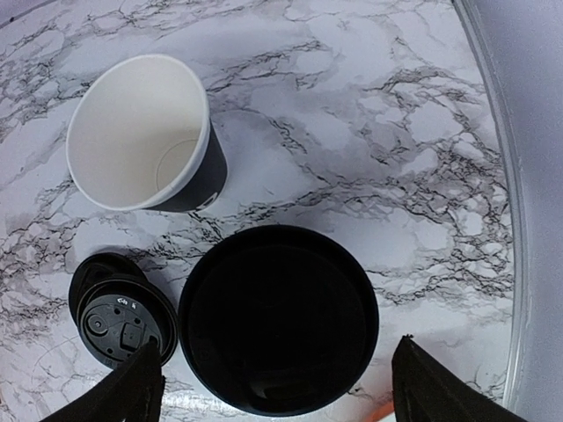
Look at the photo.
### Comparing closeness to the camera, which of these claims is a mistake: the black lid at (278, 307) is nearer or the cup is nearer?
The cup is nearer

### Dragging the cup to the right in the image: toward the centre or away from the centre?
Toward the centre

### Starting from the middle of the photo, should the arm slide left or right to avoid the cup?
Right

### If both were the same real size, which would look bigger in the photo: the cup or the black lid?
The black lid

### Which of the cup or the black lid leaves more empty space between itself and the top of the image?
The black lid

